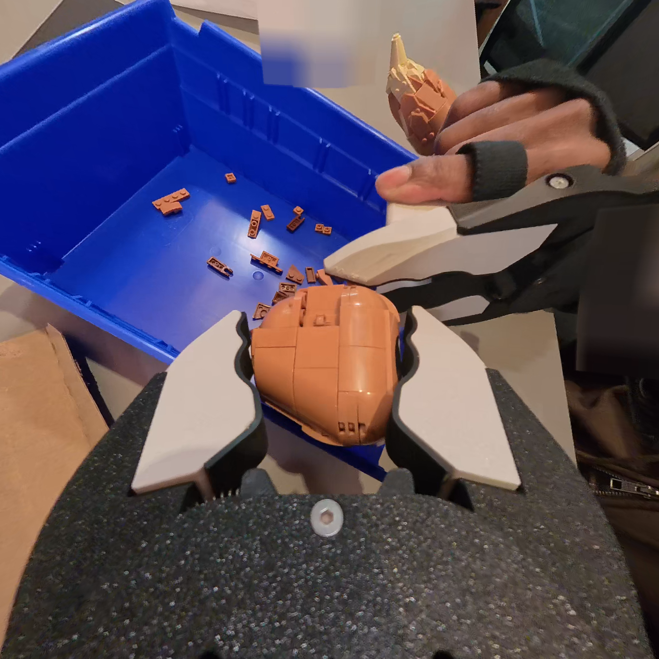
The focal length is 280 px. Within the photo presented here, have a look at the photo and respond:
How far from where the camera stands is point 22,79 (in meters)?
0.150

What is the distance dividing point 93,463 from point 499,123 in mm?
198

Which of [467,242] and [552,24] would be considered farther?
[552,24]

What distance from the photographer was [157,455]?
64 millimetres

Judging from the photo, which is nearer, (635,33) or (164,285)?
(164,285)

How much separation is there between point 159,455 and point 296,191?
261 millimetres

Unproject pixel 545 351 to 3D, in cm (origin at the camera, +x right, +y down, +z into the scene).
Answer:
(25.1, 2.6, 32.1)

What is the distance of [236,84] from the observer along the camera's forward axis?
0.214m

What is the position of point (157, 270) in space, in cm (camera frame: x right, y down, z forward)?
(-14.4, -4.9, 23.2)

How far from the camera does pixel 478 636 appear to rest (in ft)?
0.123

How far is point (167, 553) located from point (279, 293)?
21.4 centimetres

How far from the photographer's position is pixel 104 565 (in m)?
0.047

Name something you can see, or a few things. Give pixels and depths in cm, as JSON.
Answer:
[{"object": "blue bin", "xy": [107, 107], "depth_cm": 19.6}]

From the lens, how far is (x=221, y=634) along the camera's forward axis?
0.124 ft

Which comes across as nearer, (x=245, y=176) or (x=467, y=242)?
(x=467, y=242)

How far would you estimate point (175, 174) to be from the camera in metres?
0.263

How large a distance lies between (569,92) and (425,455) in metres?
0.168

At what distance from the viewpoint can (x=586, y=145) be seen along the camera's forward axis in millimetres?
117
